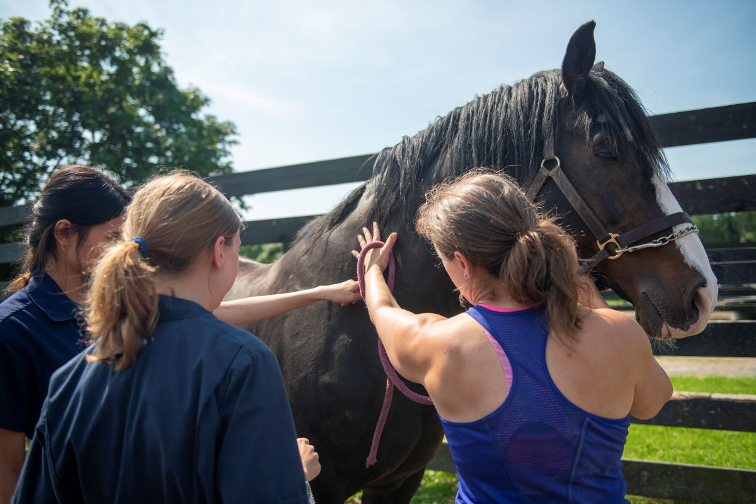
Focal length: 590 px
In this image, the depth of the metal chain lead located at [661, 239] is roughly 55 in.
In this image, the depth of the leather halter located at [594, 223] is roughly 58 in.
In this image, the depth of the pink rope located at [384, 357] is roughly 62 in.
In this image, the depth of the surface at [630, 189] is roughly 57 in.
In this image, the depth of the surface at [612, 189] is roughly 58 in.
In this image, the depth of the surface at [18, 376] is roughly 47 in.
